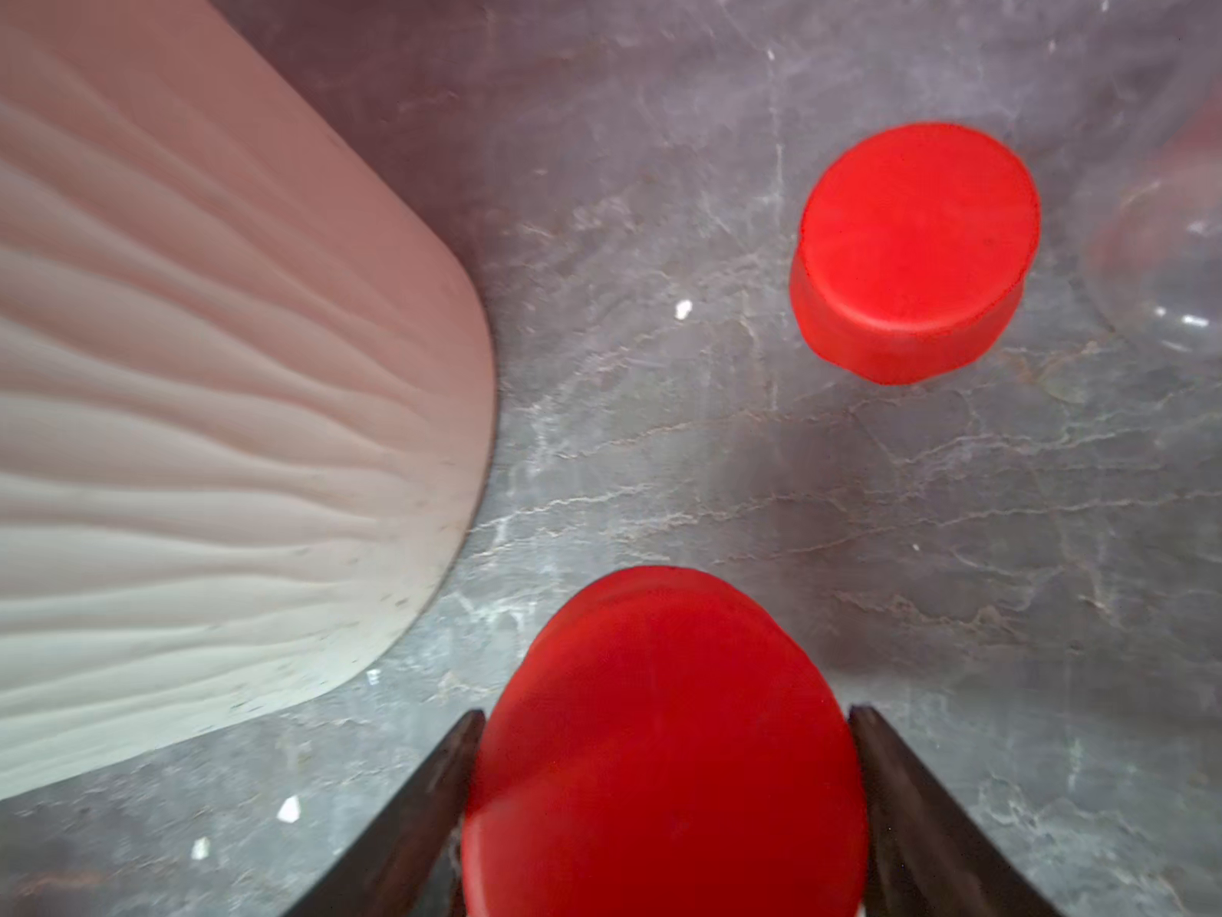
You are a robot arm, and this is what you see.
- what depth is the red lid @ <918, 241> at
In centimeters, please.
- The camera is 14.7 centimeters from the red lid @ <918, 241>.
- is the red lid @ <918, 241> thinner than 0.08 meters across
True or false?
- true
